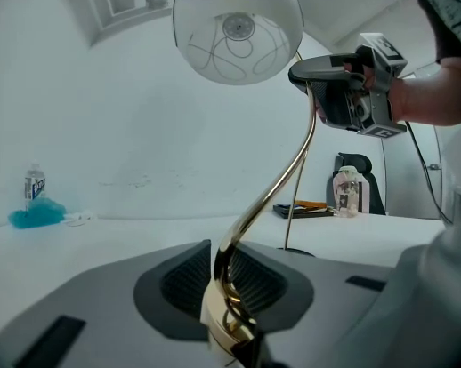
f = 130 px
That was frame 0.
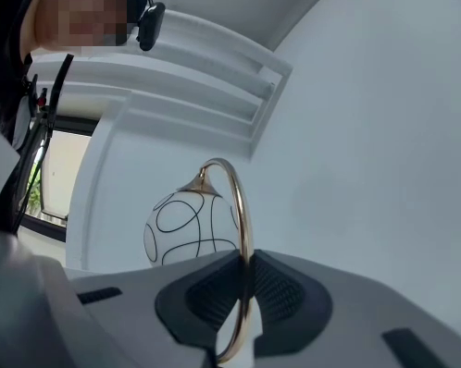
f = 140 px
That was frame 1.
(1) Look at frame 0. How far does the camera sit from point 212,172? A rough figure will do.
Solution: It's roughly 49 centimetres from the lens.
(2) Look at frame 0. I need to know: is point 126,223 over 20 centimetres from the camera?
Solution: Yes
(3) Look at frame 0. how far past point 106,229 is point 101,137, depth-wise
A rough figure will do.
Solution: Just about 7 centimetres.
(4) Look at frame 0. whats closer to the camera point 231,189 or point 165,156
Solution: Point 165,156 is nearer the lens.
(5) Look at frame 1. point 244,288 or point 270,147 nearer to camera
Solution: Point 244,288 is closer to the camera.
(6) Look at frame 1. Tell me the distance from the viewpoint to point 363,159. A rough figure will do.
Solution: It's roughly 29 centimetres from the lens.
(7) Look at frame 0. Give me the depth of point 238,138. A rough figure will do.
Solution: Maybe 53 centimetres.
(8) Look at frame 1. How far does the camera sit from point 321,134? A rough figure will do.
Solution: The camera is 44 centimetres from point 321,134.
